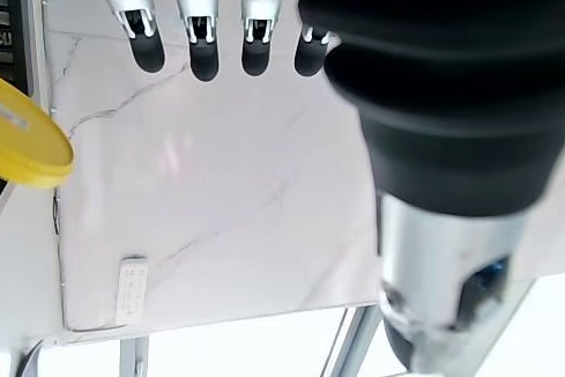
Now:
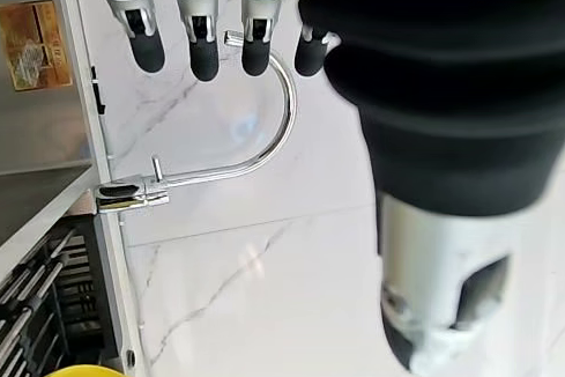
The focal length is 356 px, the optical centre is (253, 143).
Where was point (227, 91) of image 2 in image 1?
out of view
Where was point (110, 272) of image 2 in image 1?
[29, 28]
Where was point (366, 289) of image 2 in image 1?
[263, 133]
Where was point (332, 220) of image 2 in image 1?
hidden
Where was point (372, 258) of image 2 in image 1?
[275, 108]
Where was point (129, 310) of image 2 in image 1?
[42, 91]
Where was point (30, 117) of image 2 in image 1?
out of view
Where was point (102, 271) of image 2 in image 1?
[21, 18]
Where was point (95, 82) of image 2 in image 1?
out of view
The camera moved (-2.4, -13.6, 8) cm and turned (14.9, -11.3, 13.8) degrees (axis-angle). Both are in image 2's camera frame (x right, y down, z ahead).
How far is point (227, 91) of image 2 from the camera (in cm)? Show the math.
In image 1: out of view, so can't triangulate
Depth by eye ≈ 64.3 cm
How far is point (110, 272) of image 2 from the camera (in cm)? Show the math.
In image 1: (29, 28)
Lens distortion: small
Corrected for the turn = (29, 28) rotated by (-14.9, 11.3, -13.8) degrees = (114, 171)
Shift in y = 171 − 272 = -101 px
Pixels from centre = 171 − 143 = 28 px
Depth = (focal length × move down − pixels from centre × move ahead) / shift = (356 × (-13.6) − 28 × 8) / (-101) = (-4841.6 − 224) / (-101) = -5065.6 / (-101) = 50.2 cm
